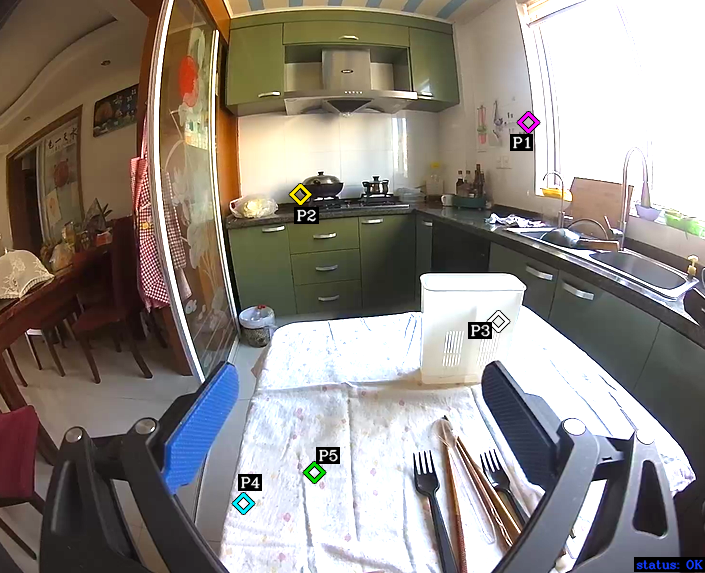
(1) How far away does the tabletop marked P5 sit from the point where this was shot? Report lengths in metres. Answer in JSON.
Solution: {"answer_m": 0.29}
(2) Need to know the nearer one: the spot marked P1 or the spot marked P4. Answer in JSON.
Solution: {"answer": "spot marked P4"}
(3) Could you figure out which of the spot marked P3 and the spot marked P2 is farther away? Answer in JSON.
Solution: {"answer": "spot marked P2"}
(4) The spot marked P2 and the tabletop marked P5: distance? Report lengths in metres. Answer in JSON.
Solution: {"answer_m": 2.30}
